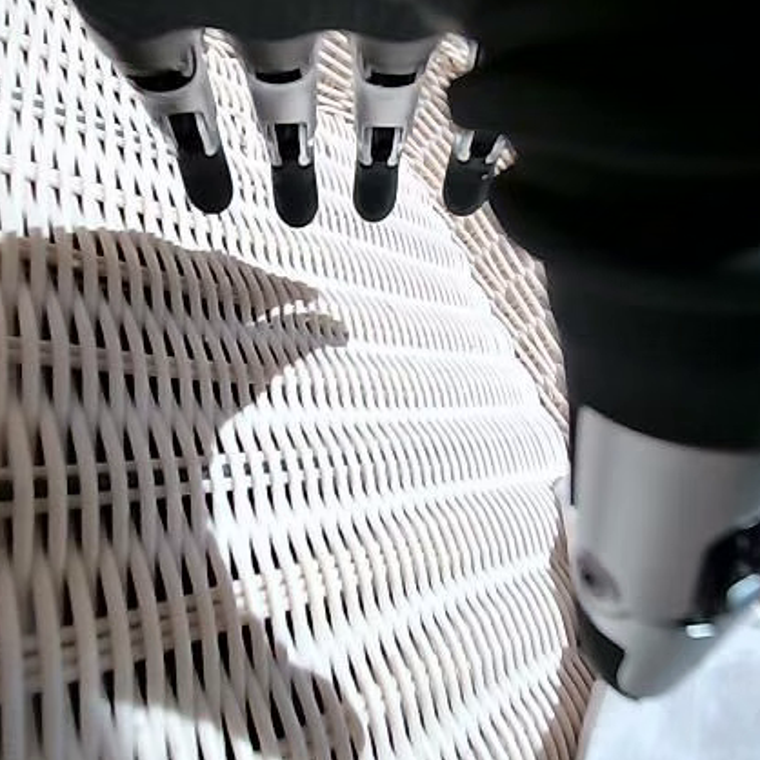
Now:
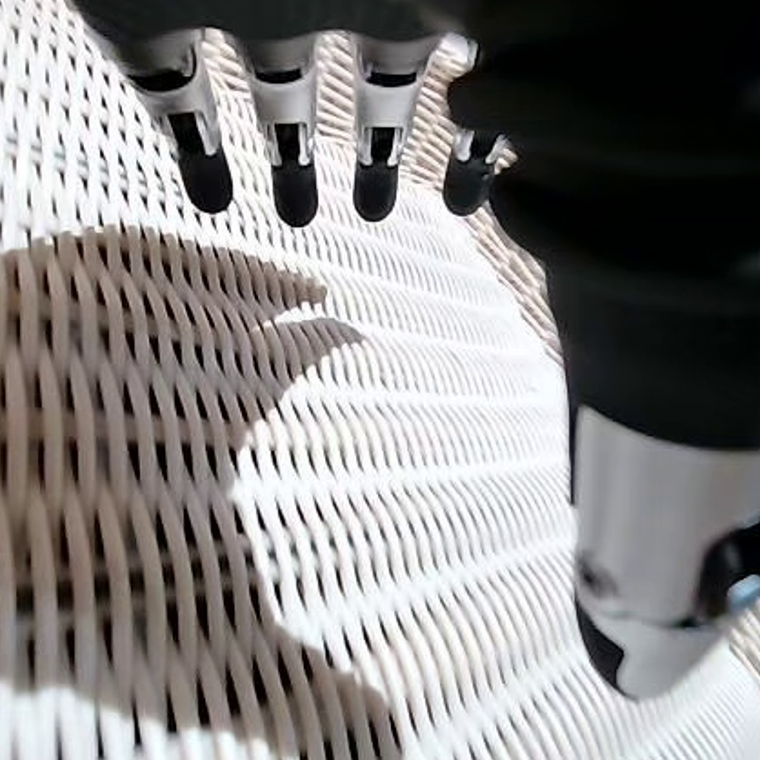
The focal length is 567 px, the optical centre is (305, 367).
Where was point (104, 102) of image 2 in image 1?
[23, 25]
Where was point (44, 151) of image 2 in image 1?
out of view
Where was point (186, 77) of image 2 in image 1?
on the gripper
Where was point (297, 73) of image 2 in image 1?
on the gripper
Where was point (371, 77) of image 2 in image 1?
on the gripper
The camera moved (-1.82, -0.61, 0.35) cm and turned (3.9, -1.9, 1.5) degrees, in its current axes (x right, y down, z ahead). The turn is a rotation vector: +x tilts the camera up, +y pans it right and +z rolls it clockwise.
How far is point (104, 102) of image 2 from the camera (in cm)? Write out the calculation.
Same point in image 1: (23, 25)
Lens distortion: small
Corrected for the turn = (23, 25) rotated by (-3.9, 1.9, -1.5) degrees = (48, 87)
Shift in x = 48 - 104 = -56 px
Pixels from centre = 48 - 305 = -257 px
Depth = (focal length · move right - pixels from centre · move ahead) / shift = (567 · (-1.82) - (-257) · 0.35) / (-56) = (-1031.94 - (-89.95)) / (-56) = -941.99 / (-56) = 16.8 cm
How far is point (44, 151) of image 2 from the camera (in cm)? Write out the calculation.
Same point in image 1: out of view, so can't triangulate
Depth by eye ≈ 14.3 cm
